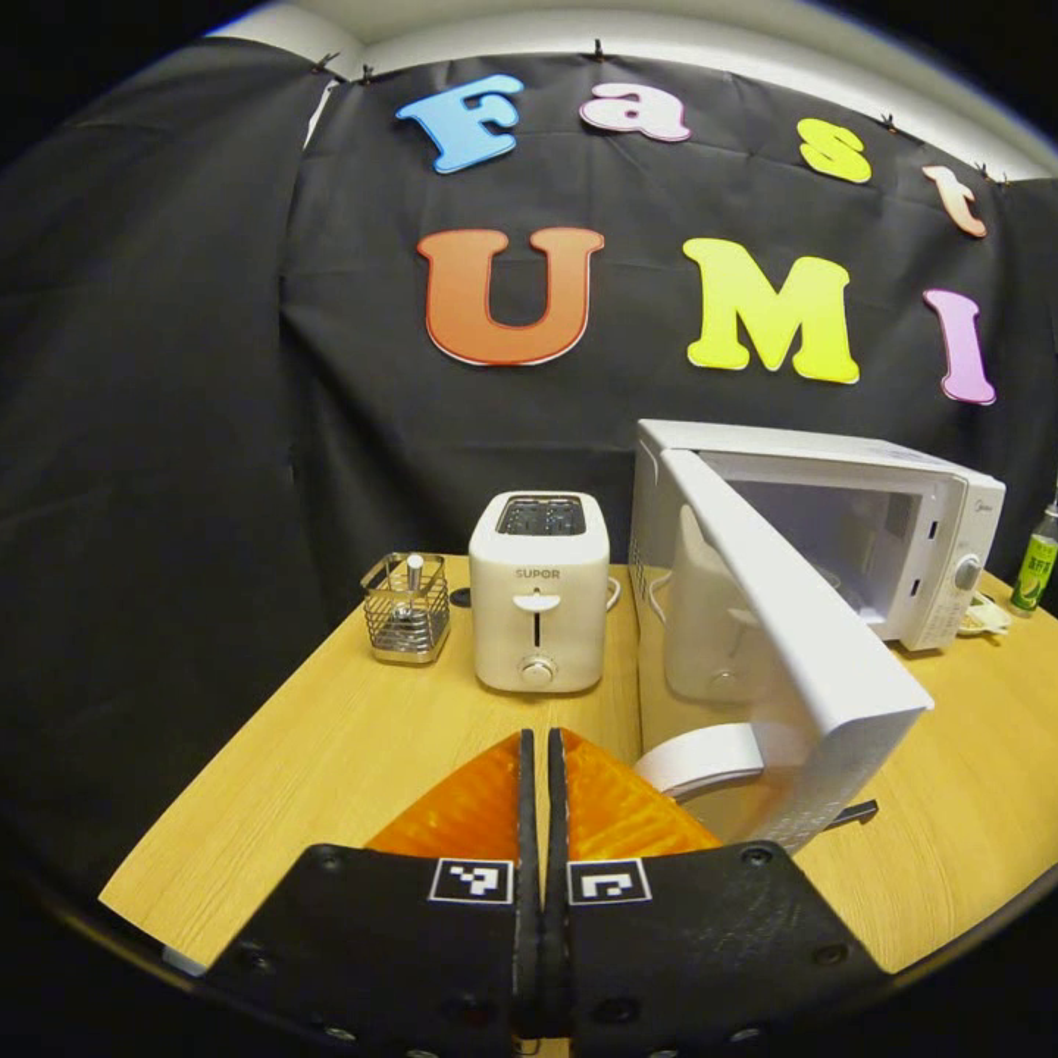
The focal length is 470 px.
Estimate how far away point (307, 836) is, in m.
0.23
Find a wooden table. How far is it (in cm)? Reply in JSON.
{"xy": [325, 763], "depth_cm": 31.0}
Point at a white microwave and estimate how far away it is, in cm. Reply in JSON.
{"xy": [941, 509], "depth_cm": 38.6}
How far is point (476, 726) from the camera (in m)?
0.37
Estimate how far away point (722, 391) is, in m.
0.76
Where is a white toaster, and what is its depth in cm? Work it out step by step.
Location: (540, 589)
Edge pixels: (469, 592), (616, 592)
Size in the image = 616 - 469 = 147 px
True size ≈ 12.6 cm
Depth = focal length · true size / size in the image = 470 · 12.6 / 147 = 40.3 cm
